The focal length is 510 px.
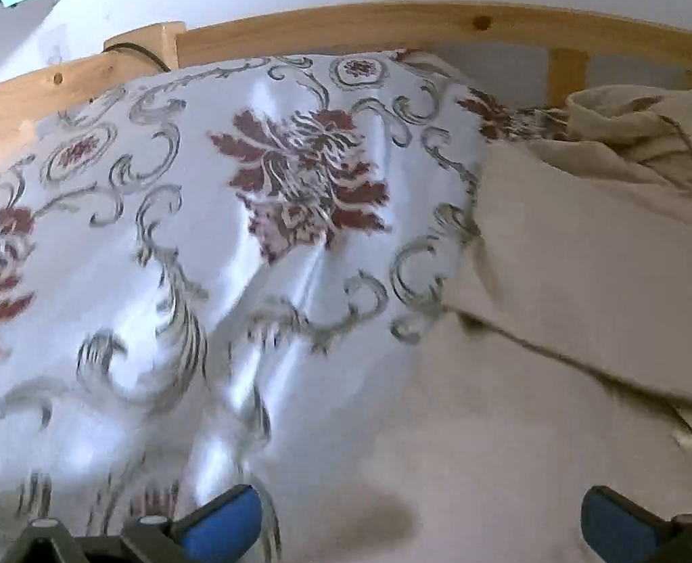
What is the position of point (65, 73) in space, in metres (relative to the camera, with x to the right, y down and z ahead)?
(-0.329, -0.252, 0.484)

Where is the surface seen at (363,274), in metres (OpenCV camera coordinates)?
(0.012, -0.005, 0.353)

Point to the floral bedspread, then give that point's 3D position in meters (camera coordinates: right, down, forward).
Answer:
(180, 224), at (-0.113, -0.041, 0.332)

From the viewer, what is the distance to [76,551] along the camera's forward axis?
7.2cm

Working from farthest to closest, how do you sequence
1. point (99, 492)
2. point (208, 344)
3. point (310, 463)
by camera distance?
1. point (208, 344)
2. point (310, 463)
3. point (99, 492)

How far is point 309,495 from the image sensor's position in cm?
20.3

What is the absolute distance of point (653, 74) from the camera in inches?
20.70

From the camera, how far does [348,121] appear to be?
46.3 cm

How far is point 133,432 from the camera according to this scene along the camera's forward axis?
8.61 inches

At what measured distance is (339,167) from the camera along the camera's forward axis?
0.428 m

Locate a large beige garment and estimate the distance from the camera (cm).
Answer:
(654, 306), 28.9 cm

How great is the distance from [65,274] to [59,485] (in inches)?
5.34

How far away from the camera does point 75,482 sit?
0.186 meters

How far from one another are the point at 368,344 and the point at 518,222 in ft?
0.520

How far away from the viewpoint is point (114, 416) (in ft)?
0.720

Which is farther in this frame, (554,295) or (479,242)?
(479,242)

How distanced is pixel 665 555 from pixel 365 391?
206mm

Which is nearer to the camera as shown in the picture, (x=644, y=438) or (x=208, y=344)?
(x=644, y=438)

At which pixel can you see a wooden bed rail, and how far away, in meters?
(350, 32), 0.568 meters

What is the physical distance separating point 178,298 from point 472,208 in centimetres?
25.3
